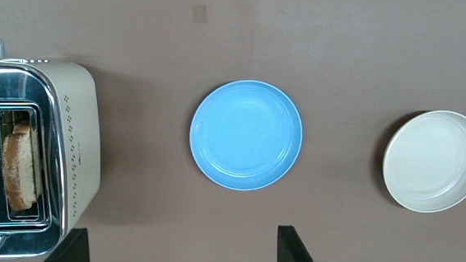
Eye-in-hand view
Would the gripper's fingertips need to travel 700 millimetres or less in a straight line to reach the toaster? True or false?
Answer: true
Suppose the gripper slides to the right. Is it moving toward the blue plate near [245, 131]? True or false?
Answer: true
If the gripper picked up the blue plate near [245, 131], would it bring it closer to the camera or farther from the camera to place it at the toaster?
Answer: closer
